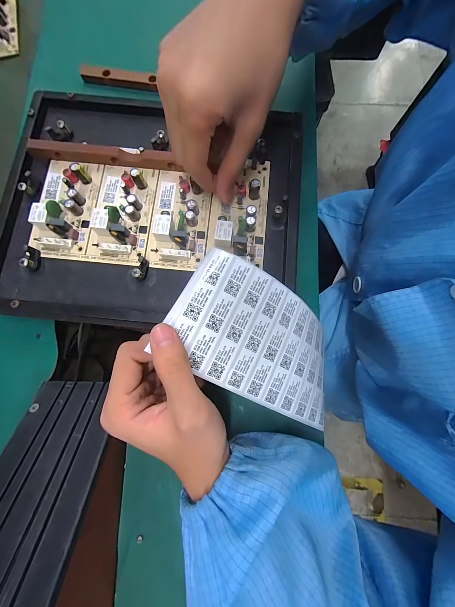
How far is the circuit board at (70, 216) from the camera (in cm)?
22.0
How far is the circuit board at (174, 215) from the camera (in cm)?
22.0
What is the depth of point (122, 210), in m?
0.212
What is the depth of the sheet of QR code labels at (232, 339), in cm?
19.5
